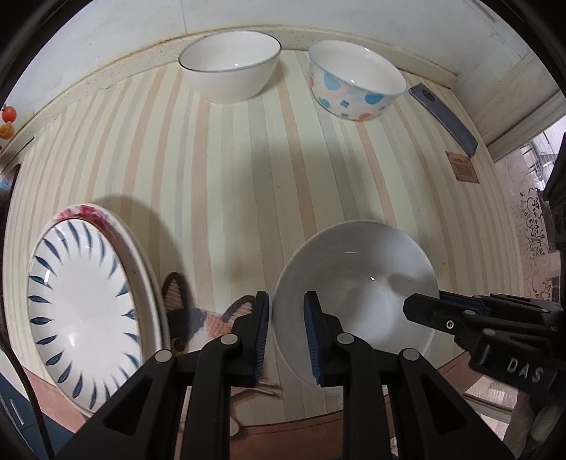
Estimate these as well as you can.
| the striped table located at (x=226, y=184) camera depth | 0.187 m |
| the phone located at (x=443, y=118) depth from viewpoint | 0.248 m |
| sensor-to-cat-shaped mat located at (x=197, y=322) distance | 0.160 m |
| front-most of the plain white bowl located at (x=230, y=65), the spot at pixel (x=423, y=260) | The spot at pixel (x=423, y=260) |
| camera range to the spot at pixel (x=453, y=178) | 0.225 m |
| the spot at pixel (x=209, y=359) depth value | 0.065 m |
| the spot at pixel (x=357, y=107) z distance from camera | 0.185 m |
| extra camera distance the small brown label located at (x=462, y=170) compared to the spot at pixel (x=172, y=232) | 0.059 m |
